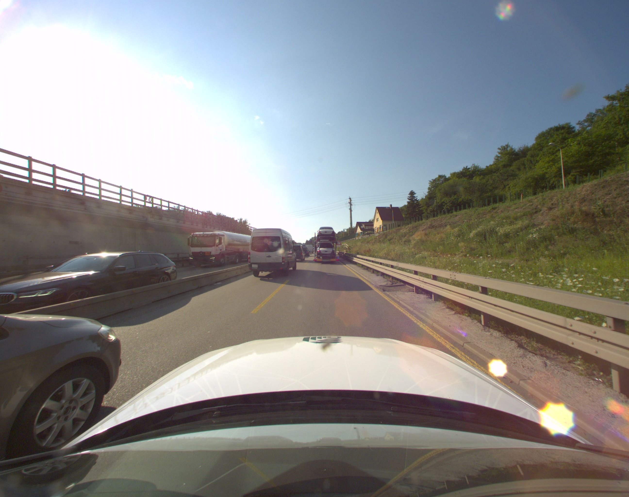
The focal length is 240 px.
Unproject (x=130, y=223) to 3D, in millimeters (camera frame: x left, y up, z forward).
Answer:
(15608, 1903, 19471)

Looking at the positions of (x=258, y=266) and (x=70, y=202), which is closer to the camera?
(x=258, y=266)

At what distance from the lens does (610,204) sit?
1302cm

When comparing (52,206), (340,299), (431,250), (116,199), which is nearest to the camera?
(340,299)

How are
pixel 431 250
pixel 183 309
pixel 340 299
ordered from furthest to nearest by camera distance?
1. pixel 431 250
2. pixel 340 299
3. pixel 183 309

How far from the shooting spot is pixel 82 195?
15.1m

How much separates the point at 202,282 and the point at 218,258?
446 inches

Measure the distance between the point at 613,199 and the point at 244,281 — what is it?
20.6 metres

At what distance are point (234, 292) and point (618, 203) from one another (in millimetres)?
20049

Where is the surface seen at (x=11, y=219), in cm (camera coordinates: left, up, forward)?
(1633, 143, 1248)

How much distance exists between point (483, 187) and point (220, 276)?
50.7 meters

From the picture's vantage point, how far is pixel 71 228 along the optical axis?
15514 millimetres

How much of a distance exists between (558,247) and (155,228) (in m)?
30.0

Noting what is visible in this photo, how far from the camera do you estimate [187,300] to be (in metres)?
7.10

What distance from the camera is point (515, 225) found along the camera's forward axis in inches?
650

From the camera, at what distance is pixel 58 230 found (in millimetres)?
14657

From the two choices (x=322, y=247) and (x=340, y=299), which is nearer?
(x=340, y=299)

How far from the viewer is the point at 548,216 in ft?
52.9

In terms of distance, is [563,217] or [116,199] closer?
[563,217]

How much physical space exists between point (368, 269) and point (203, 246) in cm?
1371

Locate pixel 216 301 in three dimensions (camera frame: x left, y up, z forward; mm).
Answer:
(3045, -1595, 7010)

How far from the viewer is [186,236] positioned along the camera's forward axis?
93.9ft

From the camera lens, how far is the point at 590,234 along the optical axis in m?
12.0
